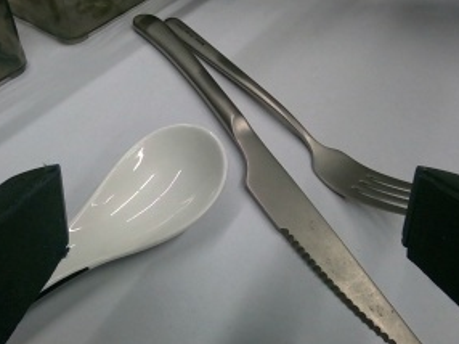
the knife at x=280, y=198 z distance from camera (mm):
150
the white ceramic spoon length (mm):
73
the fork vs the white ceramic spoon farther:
fork
